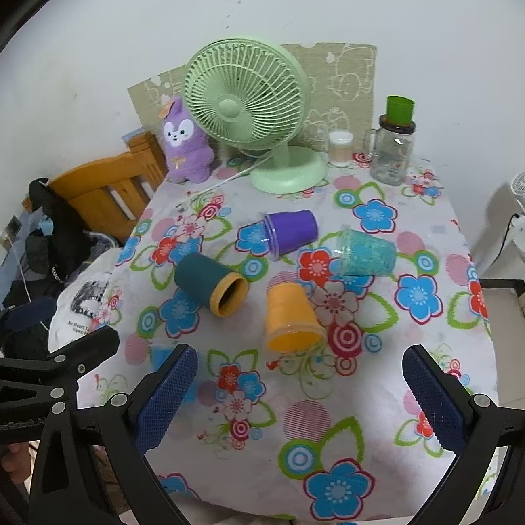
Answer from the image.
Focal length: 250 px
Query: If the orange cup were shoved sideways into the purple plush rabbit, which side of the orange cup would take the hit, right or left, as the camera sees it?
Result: left
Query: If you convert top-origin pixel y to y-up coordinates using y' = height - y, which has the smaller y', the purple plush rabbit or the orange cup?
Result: the orange cup
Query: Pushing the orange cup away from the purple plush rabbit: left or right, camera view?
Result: right
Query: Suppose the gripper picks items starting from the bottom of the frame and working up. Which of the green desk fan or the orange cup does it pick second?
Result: the green desk fan
